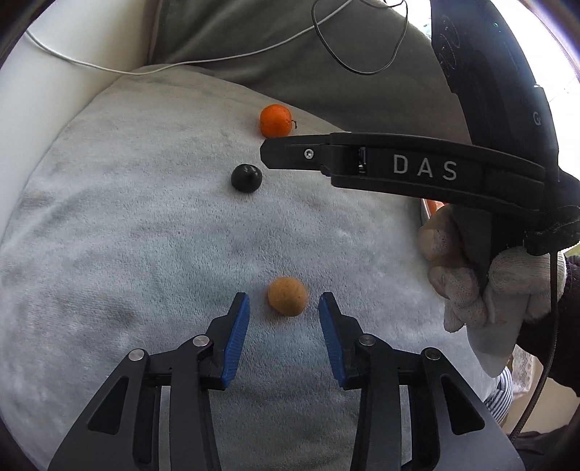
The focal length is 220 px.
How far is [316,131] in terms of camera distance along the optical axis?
24.2 centimetres

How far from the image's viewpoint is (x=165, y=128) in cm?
16.1

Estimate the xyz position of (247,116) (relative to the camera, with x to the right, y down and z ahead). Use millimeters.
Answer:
(-40, -130, 206)

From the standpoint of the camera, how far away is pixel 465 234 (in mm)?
83

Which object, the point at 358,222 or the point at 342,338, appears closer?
the point at 342,338

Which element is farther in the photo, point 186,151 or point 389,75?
point 389,75

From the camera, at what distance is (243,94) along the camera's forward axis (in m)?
0.218

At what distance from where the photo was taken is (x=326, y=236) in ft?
0.626

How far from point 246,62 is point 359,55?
14.8 centimetres

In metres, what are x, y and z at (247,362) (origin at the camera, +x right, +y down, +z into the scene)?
(-0.024, 0.076, 0.122)

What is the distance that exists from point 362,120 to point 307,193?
0.622 feet

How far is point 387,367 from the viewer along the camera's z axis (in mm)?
60

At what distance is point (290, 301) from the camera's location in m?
0.137

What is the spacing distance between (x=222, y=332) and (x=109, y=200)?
126 millimetres

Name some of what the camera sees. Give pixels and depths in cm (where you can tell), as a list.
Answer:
- short stem (295,124)
- pale grey fleece blanket (145,254): 12.2 cm

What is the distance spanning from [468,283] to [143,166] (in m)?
0.225

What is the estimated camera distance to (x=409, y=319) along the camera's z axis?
0.638 ft

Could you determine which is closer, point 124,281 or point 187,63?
point 124,281
